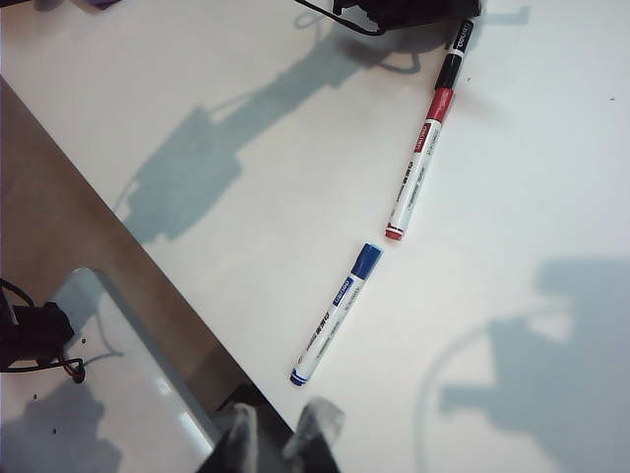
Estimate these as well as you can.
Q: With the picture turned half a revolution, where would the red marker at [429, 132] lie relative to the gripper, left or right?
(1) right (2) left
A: (2) left
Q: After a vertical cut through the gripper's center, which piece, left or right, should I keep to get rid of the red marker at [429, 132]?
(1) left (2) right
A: (1) left
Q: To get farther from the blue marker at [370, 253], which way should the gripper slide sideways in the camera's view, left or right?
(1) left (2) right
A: (1) left
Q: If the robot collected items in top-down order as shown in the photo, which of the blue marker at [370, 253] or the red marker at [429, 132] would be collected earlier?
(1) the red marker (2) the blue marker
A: (1) the red marker
